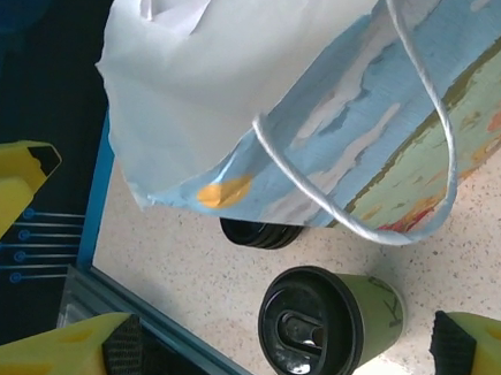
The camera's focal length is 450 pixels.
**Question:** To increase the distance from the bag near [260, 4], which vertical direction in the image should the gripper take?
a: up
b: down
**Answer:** b

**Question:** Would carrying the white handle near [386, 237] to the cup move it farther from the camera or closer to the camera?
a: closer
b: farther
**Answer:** b

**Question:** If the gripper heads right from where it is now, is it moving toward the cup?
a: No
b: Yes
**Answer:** b

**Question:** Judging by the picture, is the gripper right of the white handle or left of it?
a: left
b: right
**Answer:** a

